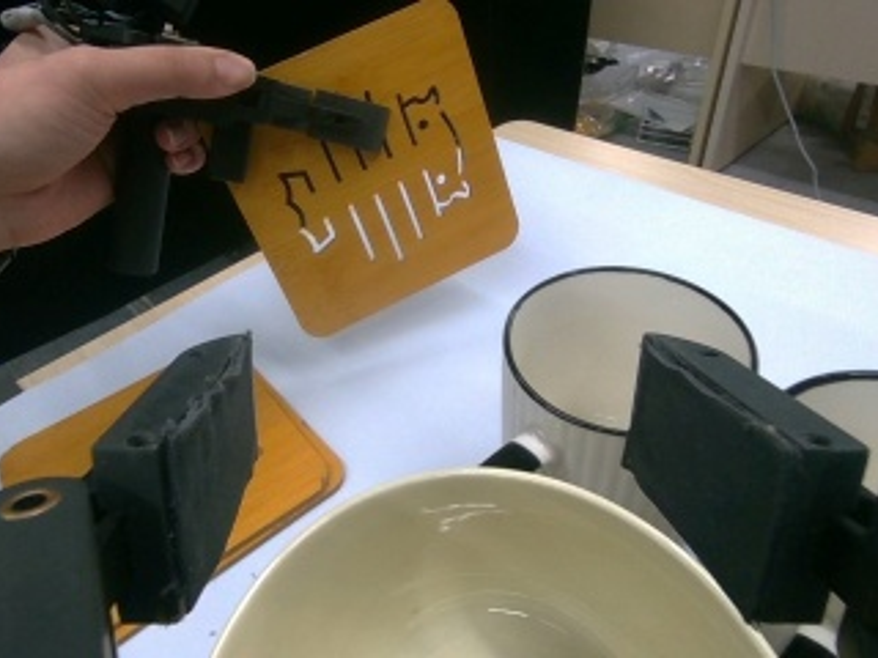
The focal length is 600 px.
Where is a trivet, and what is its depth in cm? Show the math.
Location: (385, 193)
Opposite edges: (247, 226), (487, 110)
Apparent size = sqrt((487 - 247)^2 + (226 - 110)^2) = 267 px
Physical size: about 14.1 cm
Depth = focal length * physical size / apparent size = 600 * 14.1 / 267 = 31.7 cm
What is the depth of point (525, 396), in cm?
20.1
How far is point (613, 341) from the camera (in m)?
0.26
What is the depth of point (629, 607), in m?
0.14
